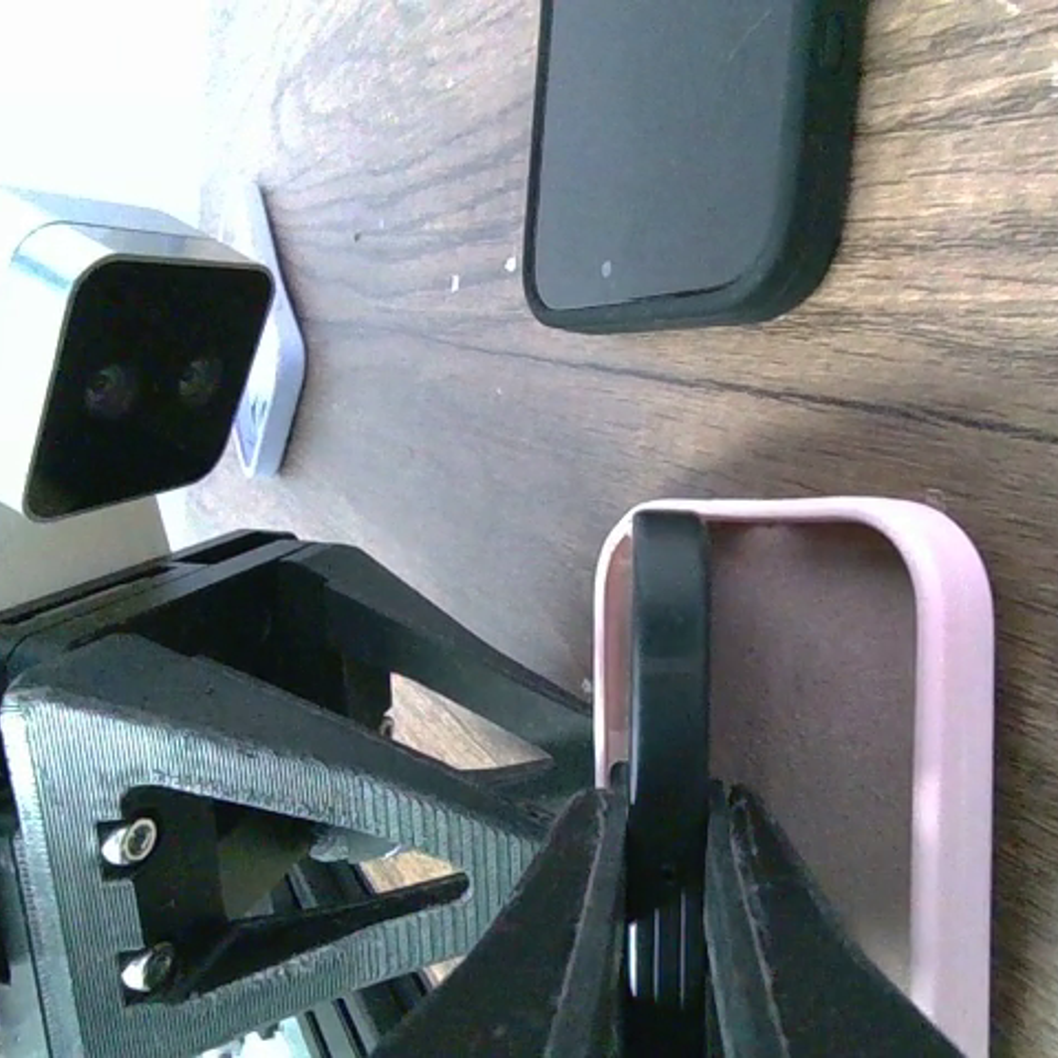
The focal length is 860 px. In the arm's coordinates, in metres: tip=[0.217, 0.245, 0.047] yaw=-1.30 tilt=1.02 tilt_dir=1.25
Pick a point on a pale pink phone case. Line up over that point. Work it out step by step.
Pale pink phone case: at (854, 600)
Spot straight below the gripper: (862, 796)
Offset right in the picture ~ 0.001 m
Offset up in the picture ~ 0.026 m
Picture right, in the arm's axes = (cos(yaw), sin(yaw)) = (cos(-1.30), sin(-1.30)) = (0.267, -0.964)
Picture up, in the arm's axes = (-sin(yaw), cos(yaw)) = (0.964, 0.267)
Move = offset right * picture right + offset up * picture up = 0.001 * (0.267, -0.964) + 0.026 * (0.964, 0.267) = (0.025, 0.006) m
New position = tip + move = (0.217, 0.245) + (0.025, 0.006) = (0.242, 0.251) m
Distance to move = sqrt(0.025**2 + 0.006**2) = 0.026 m
Lined up to begin with (within 0.02 m)? 0.026 >= 0.02, so no
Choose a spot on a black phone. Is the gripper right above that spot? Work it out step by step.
Black phone: at (695, 120)
Spot straight below the gripper: (862, 796)
Offset right in the picture ~ -0.021 m
Offset up in the picture ~ 0.099 m
Picture right, in the arm's axes = (cos(yaw), sin(yaw)) = (cos(-1.30), sin(-1.30)) = (0.267, -0.964)
Picture up, in the arm's axes = (-sin(yaw), cos(yaw)) = (0.964, 0.267)
Move = offset right * picture right + offset up * picture up = -0.021 * (0.267, -0.964) + 0.099 * (0.964, 0.267) = (0.090, 0.047) m
New position = tip + move = (0.217, 0.245) + (0.090, 0.047) = (0.307, 0.292) m
Distance to move = sqrt(0.090**2 + 0.047**2) = 0.102 m
Lined up (within 0.02 m)? 0.102 >= 0.02, so no
